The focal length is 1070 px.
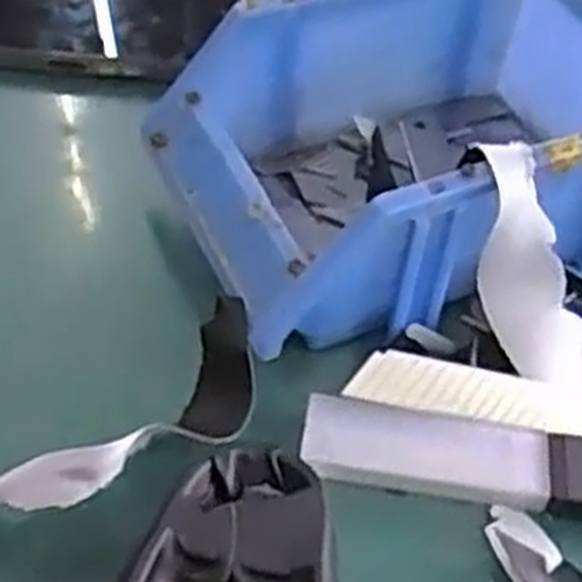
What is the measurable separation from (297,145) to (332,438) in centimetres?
15.1

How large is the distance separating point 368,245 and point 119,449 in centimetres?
9.9

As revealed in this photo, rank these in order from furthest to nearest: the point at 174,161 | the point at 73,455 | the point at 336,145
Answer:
the point at 336,145, the point at 174,161, the point at 73,455

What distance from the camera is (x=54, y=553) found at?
1.115 feet

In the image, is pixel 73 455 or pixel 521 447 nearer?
pixel 73 455

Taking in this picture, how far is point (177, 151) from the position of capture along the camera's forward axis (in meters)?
0.402

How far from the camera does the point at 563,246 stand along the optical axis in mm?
404

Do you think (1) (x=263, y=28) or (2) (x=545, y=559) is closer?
(2) (x=545, y=559)

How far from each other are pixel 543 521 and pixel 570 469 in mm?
19

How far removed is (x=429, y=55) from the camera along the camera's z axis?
1.495 feet

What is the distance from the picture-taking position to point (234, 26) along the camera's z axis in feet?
1.317

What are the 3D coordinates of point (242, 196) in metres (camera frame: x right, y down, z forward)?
(-0.017, -0.033, 0.372)

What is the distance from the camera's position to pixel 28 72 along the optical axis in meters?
0.478

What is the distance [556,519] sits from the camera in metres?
0.351

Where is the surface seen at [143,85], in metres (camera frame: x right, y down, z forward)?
(-0.067, -0.093, 0.477)

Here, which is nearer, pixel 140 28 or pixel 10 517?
pixel 10 517

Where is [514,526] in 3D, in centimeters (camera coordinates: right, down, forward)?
(7.1, 7.3, 34.5)

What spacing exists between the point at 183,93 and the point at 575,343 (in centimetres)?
17.5

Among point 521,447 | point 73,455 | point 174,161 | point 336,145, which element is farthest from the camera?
point 336,145

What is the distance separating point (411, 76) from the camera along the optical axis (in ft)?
1.509

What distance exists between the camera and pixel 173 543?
0.946 ft

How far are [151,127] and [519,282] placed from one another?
0.156 metres

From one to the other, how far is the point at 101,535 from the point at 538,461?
0.142 m
